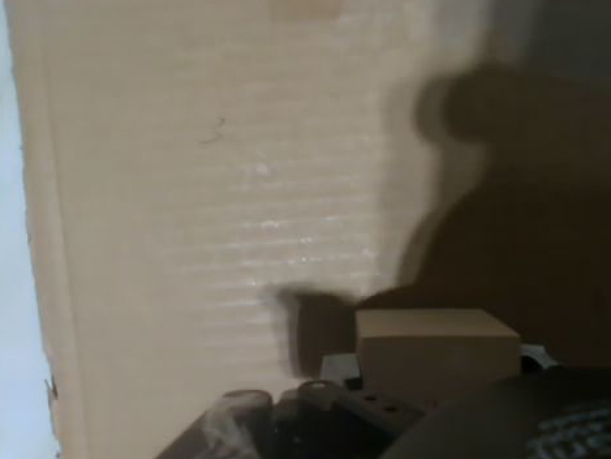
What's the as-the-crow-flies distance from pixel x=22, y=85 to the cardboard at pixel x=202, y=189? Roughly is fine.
85 mm

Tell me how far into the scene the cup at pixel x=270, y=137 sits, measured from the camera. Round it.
I don't see any cup in this image.

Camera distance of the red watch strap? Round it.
I don't see a red watch strap.

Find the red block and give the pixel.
The camera can't see the red block from here.

